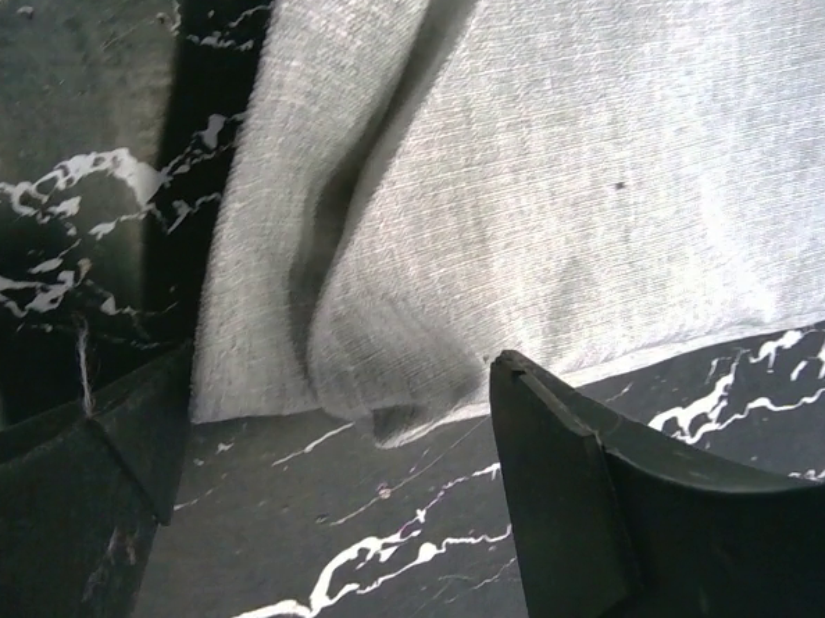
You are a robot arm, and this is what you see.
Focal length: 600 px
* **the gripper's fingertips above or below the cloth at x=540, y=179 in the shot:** below
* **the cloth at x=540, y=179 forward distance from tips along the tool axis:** 2.0 inches
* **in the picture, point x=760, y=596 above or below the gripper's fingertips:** below
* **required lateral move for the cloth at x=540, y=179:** right
